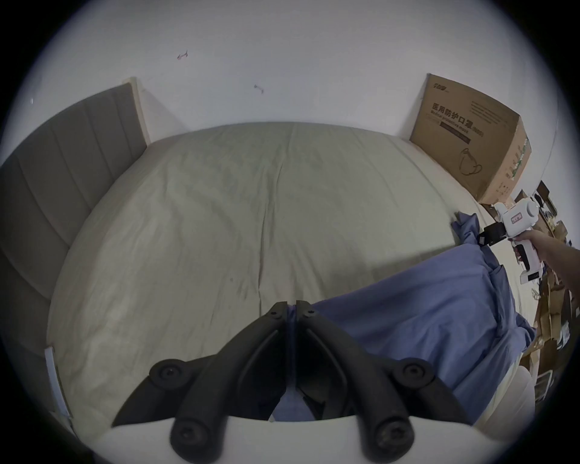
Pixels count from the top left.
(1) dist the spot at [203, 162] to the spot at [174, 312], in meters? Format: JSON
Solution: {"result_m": 0.406}
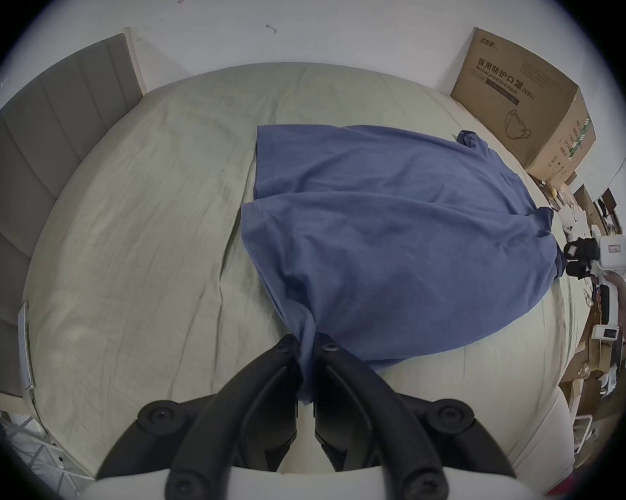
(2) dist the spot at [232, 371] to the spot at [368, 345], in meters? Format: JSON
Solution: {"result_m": 0.104}
